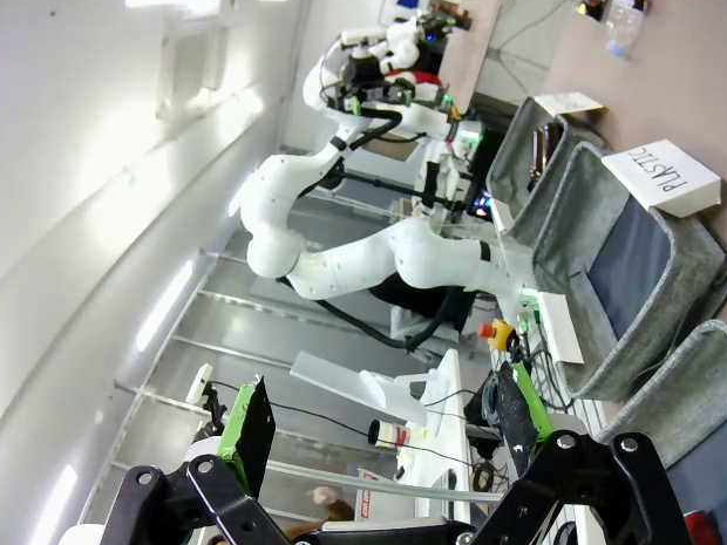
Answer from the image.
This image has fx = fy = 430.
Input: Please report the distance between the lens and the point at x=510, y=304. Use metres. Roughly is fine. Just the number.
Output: 0.91
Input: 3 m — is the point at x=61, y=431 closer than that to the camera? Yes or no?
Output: Yes.
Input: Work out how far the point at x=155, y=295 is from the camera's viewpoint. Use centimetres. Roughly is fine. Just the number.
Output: 315
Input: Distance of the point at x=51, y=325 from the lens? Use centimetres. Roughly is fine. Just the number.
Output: 198
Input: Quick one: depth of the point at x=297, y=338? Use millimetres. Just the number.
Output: 3537
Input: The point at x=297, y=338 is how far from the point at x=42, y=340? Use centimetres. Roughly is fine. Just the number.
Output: 206
